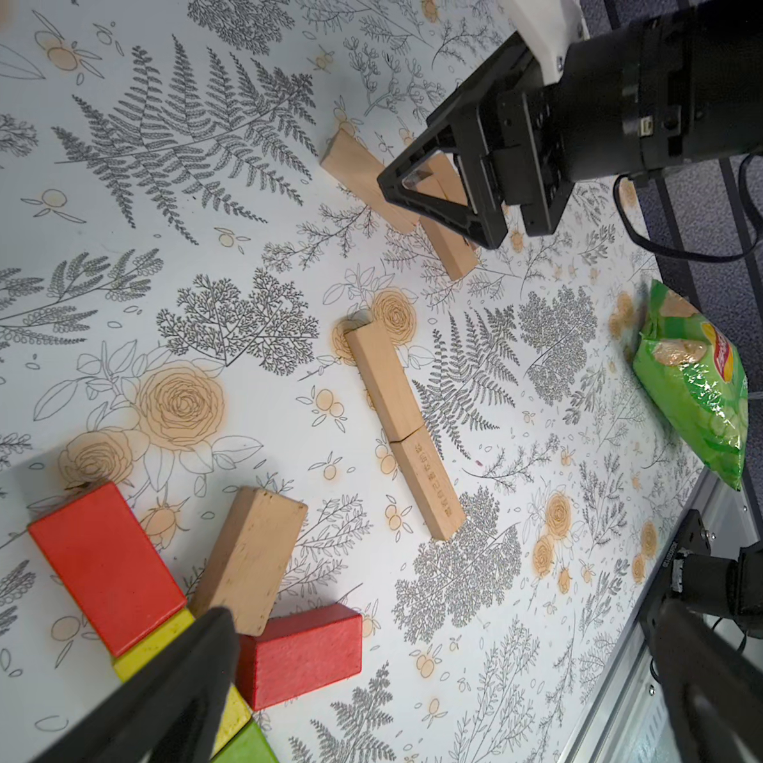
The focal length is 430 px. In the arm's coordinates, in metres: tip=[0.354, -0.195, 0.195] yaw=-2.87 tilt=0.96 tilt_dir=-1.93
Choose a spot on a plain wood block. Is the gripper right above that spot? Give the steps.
Plain wood block: pixel (259, 531)
Where the gripper would land: (241, 561)
Gap right in the picture ≈ 0.008 m
Gap up in the picture ≈ 0.012 m
Picture right, in the arm's axes = (cos(yaw), sin(yaw)) = (cos(-2.87), sin(-2.87)) = (-0.963, -0.268)
Picture up, in the arm's axes = (-sin(yaw), cos(yaw)) = (0.268, -0.963)
Move = gap right · picture right + gap up · picture up = 0.008 · (-0.963, -0.268) + 0.012 · (0.268, -0.963) = (-0.004, -0.014) m
New position = tip + move = (0.354, -0.195) + (-0.004, -0.014) = (0.350, -0.209) m
Length of the move = √((-0.004)² + (-0.014)²) = 0.015 m
Lined up (within 0.02 m)? 0.015 < 0.02, so yes
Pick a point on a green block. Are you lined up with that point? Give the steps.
Green block: pixel (251, 739)
Where the gripper would land: (241, 561)
Gap right in the picture ≈ 0.013 m
Gap up in the picture ≈ -0.072 m
Picture right, in the arm's axes = (cos(yaw), sin(yaw)) = (cos(-2.87), sin(-2.87)) = (-0.963, -0.268)
Picture up, in the arm's axes = (-sin(yaw), cos(yaw)) = (0.268, -0.963)
Move = gap right · picture right + gap up · picture up = 0.013 · (-0.963, -0.268) + (-0.072) · (0.268, -0.963) = (-0.032, 0.066) m
New position = tip + move = (0.354, -0.195) + (-0.032, 0.066) = (0.322, -0.129) m
Length of the move = √((-0.032)² + 0.066²) = 0.073 m
Lined up (within 0.02 m)? 0.073 ≥ 0.02, so no
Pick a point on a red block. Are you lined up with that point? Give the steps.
Red block: pixel (93, 542)
Where the gripper would land: (241, 561)
Gap right in the picture ≈ -0.057 m
Gap up in the picture ≈ 0.012 m
Picture right, in the arm's axes = (cos(yaw), sin(yaw)) = (cos(-2.87), sin(-2.87)) = (-0.963, -0.268)
Picture up, in the arm's axes = (-sin(yaw), cos(yaw)) = (0.268, -0.963)
Move = gap right · picture right + gap up · picture up = -0.057 · (-0.963, -0.268) + 0.012 · (0.268, -0.963) = (0.058, 0.004) m
New position = tip + move = (0.354, -0.195) + (0.058, 0.004) = (0.412, -0.191) m
Length of the move = √(0.058² + 0.004²) = 0.058 m
Lined up (within 0.02 m)? 0.058 ≥ 0.02, so no
